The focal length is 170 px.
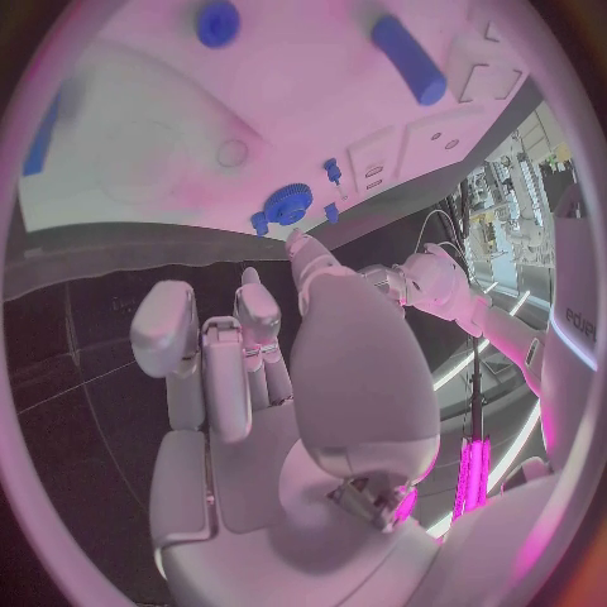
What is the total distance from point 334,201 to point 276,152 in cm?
16.2

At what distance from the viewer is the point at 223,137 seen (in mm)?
85

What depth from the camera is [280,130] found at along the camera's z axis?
0.293 ft

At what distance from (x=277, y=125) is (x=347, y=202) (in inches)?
8.69

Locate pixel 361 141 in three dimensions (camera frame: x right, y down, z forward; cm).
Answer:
(6.2, -12.6, 13.1)

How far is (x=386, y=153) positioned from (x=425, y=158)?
8.8 cm

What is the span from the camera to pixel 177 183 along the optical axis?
0.100m

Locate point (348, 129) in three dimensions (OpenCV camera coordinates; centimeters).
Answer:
(4.4, -11.9, 11.4)

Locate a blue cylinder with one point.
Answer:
(407, 60)

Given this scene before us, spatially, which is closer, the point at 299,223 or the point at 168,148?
the point at 168,148

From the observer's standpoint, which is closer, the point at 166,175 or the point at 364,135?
the point at 166,175

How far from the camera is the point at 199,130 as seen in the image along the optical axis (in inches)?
2.82

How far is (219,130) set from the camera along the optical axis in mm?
79

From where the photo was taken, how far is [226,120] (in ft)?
0.246

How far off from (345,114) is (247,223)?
15.9 centimetres

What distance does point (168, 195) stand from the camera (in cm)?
10.4

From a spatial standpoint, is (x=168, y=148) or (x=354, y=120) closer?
(x=168, y=148)

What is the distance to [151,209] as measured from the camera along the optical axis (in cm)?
10.3
